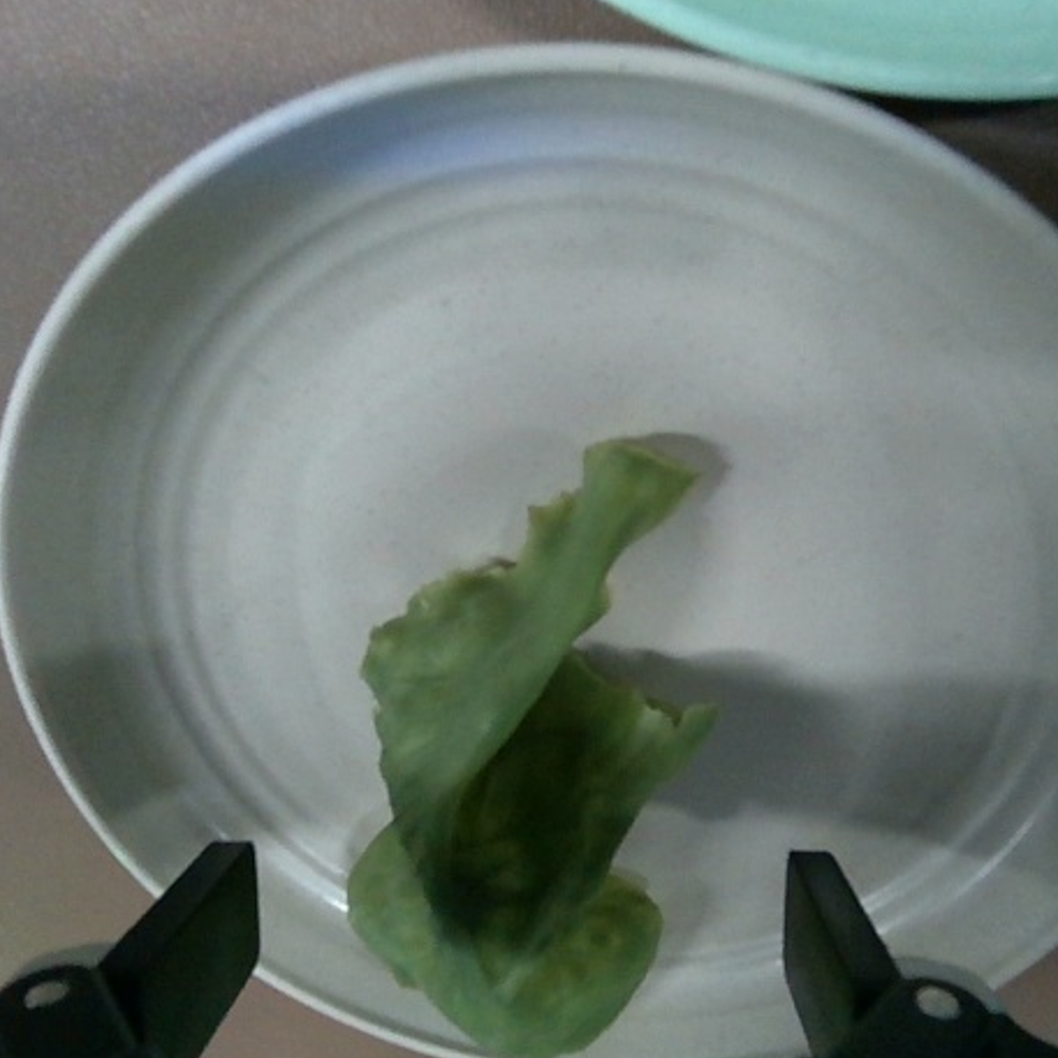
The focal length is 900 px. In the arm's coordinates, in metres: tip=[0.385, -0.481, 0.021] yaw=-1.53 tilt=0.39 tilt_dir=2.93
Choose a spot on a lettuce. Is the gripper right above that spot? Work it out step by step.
Lettuce: at (515, 857)
Spot straight below the gripper: (522, 893)
Error right in the picture ≈ 0.001 m
Error up in the picture ≈ 0.020 m
Picture right, in the arm's axes = (cos(yaw), sin(yaw)) = (cos(-1.53), sin(-1.53)) = (0.041, -0.999)
Picture up, in the arm's axes = (-sin(yaw), cos(yaw)) = (0.999, 0.041)
Move = error right × picture right + error up × picture up = 0.001 × (0.041, -0.999) + 0.020 × (0.999, 0.041) = (0.020, 0.000) m
Target = tip + move = (0.385, -0.481) + (0.020, 0.000) = (0.405, -0.481) m
Distance to move = √(0.020² + 0.000²) = 0.02000 m
Lined up (within 0.02 m)? 0.02000 ≥ 0.02, so no
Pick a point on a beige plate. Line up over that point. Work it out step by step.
Beige plate: at (943, 452)
Spot straight below the gripper: (522, 893)
Error right in the picture ≈ 0.066 m
Error up in the picture ≈ 0.080 m
Picture right, in the arm's axes = (cos(yaw), sin(yaw)) = (cos(-1.53), sin(-1.53)) = (0.041, -0.999)
Picture up, in the arm's axes = (-sin(yaw), cos(yaw)) = (0.999, 0.041)
Move = error right × picture right + error up × picture up = 0.066 × (0.041, -0.999) + 0.080 × (0.999, 0.041) = (0.083, -0.063) m
Target = tip + move = (0.385, -0.481) + (0.083, -0.063) = (0.468, -0.544) m
Distance to move = √(0.083² + (-0.063)²) = 0.104 m
Lined up before moving (within 0.02 m)? 0.104 ≥ 0.02, so no
